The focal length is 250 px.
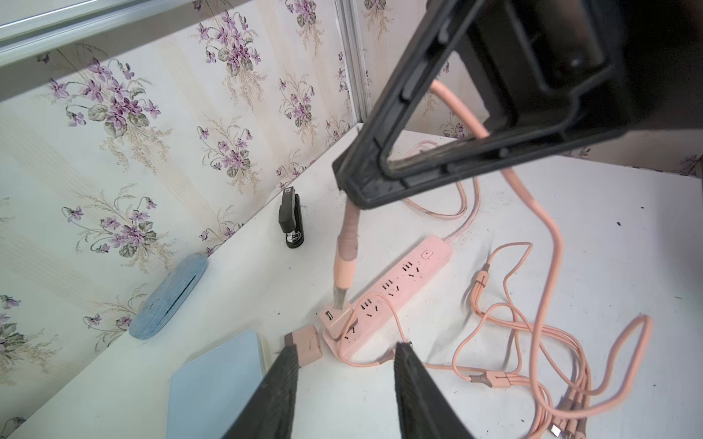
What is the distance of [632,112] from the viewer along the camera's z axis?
0.206 ft

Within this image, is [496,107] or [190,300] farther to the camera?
[190,300]

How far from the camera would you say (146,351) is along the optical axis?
1.355ft

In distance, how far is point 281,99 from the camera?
0.606 meters

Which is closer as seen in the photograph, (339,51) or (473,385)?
(473,385)

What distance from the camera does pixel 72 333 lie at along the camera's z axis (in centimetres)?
41.7

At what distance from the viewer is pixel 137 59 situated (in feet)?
1.291

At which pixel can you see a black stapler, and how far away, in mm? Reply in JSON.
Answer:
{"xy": [290, 222], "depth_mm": 465}

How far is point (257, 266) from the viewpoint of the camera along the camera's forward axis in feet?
1.587

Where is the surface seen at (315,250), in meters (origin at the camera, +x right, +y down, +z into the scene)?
(-0.062, 0.062, 0.478)

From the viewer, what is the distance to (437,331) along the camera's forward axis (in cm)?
33.7

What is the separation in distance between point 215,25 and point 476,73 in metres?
0.553

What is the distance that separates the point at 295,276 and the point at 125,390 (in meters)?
0.296

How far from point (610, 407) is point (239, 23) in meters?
0.762

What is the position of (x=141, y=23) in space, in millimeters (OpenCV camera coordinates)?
(-321, -282, 385)

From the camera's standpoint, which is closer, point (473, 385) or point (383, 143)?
point (383, 143)

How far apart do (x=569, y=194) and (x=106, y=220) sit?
80.3 cm

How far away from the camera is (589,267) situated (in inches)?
13.79

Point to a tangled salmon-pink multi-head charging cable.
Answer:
[491,378]
